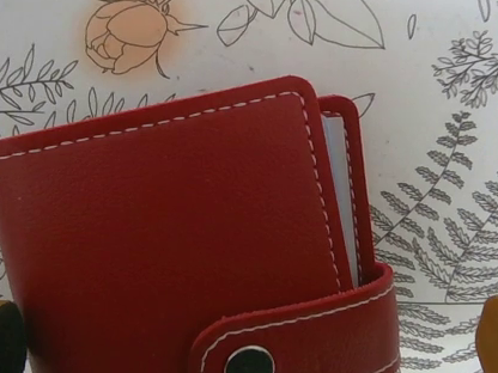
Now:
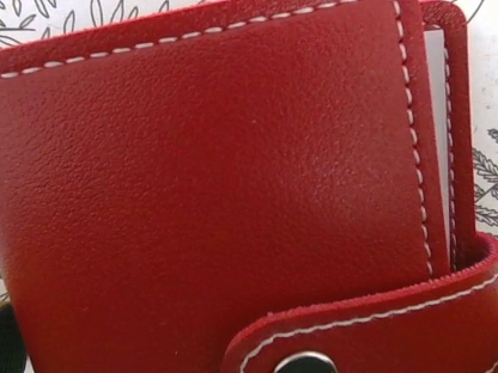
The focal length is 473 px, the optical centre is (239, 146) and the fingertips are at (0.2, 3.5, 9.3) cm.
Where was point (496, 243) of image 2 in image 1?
[388, 268]
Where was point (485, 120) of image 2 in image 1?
[378, 184]
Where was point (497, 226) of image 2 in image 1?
[391, 264]
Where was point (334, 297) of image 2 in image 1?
[269, 305]
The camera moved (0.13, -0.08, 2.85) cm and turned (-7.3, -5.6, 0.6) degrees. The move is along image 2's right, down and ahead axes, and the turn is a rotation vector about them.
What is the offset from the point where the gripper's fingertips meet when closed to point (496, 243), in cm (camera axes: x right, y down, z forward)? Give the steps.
In image 1: (388, 268)
Lens distortion: small
Corrected for the turn = (388, 268) rotated by (7.3, 5.6, -0.6) degrees = (437, 207)
Disparity in x = 437 - 496 = -59 px
Pixels from centre = 437 - 239 = 198 px
Depth = (focal length * move right - pixels from centre * move ahead) / disparity = (473 * 0.13 - 198 * 2.85) / (-59) = (61.49 - 564.3) / (-59) = -502.81 / (-59) = 8.5 cm
Right of the camera = (x - centre x) * depth / focal length = (496 - 239) * 8.5 / 473 = 4.6 cm
Down from the camera = (y - centre y) * depth / focal length = (243 - 146) * 8.5 / 473 = 1.7 cm
From the fingertips = (right, down, depth) - fingertips = (4.6, 1.7, 8.5) - (0.2, 3.5, 9.3) = (4.4, -1.8, -0.8) cm
Between the fingers? maybe
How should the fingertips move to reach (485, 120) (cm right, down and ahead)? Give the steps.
In image 1: (378, 184)
Lens distortion: small
Corrected for the turn = (378, 184) rotated by (7.3, 5.6, -0.6) degrees = (430, 122)
Disparity in x = 430 - 485 = -55 px
Pixels from centre = 430 - 239 = 191 px
Depth = (focal length * move right - pixels from centre * move ahead) / disparity = (473 * 0.13 - 191 * 2.85) / (-55) = (61.49 - 544.35) / (-55) = -482.86 / (-55) = 8.8 cm
Right of the camera = (x - centre x) * depth / focal length = (485 - 239) * 8.8 / 473 = 4.6 cm
Down from the camera = (y - centre y) * depth / focal length = (120 - 146) * 8.8 / 473 = -0.5 cm
From the fingertips = (right, down, depth) - fingertips = (4.6, -0.5, 8.8) - (0.2, 3.5, 9.3) = (4.4, -4.0, -0.5) cm
Between the fingers? no
